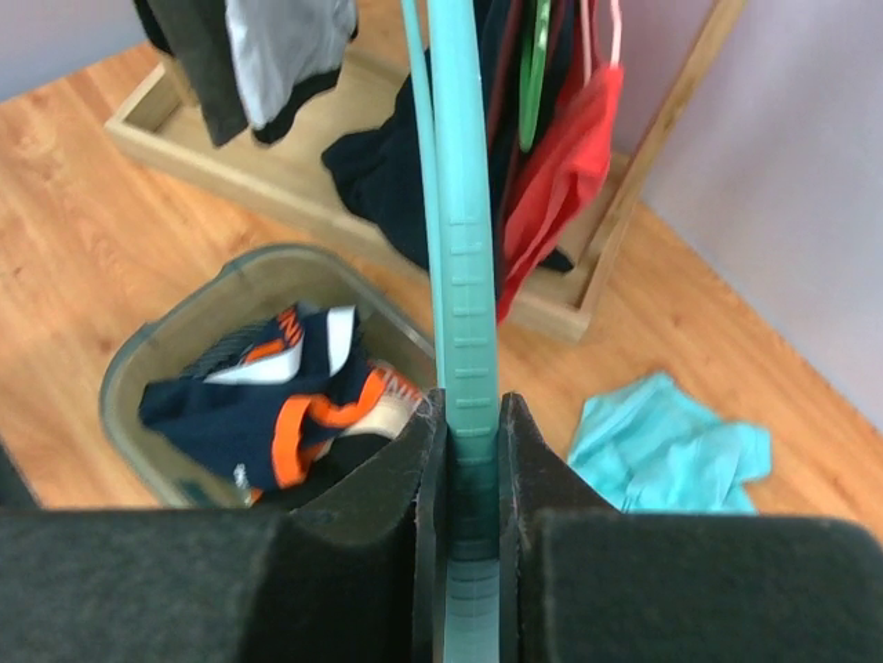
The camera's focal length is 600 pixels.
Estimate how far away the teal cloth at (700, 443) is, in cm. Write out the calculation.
Physical span ≈ 20.2 cm
Opposite edges: (574, 441), (769, 445)
Span in pixels = √((769 - 574)² + (445 - 441)²) = 195 px
Distance = focal length · physical span / span in pixels = 600 · 20.2 / 195 = 62.2 cm
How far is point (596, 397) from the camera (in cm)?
62.0
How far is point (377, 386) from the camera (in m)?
0.515
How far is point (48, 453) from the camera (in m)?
0.552
